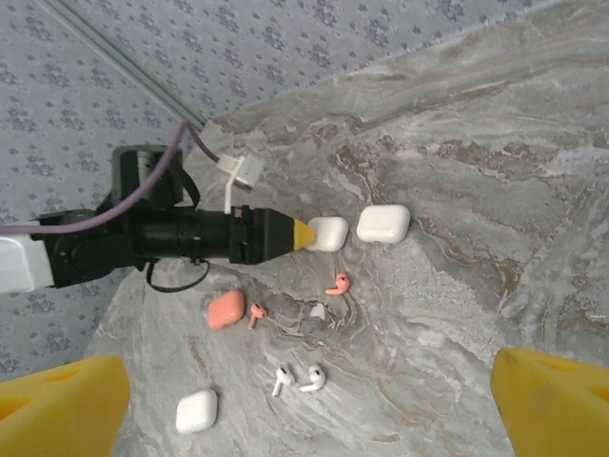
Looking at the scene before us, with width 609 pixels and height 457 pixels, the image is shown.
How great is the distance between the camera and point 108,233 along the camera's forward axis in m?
0.34

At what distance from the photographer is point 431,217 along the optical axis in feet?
1.29

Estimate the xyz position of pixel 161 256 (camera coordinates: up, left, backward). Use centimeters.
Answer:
(-2.9, 14.6, -37.4)

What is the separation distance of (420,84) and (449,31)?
0.322 ft

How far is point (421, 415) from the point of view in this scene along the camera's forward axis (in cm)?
30.6

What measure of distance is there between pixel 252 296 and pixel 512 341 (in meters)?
0.32

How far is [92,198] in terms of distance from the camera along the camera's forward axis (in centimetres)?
78.4

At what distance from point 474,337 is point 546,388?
261 millimetres

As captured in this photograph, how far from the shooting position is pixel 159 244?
36.2cm

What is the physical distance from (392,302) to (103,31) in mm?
819

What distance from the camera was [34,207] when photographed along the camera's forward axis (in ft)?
2.32

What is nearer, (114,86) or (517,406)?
(517,406)

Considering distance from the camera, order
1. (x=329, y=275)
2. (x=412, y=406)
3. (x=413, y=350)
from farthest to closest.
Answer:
(x=329, y=275) > (x=413, y=350) > (x=412, y=406)

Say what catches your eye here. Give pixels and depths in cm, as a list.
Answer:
- closed salmon-orange case [225, 310]: 48.9 cm

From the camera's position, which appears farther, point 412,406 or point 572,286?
point 412,406

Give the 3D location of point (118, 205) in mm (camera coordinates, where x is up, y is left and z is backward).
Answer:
(20, 164, -323)

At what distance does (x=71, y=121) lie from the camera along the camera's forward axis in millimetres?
754

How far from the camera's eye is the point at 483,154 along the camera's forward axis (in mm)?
392
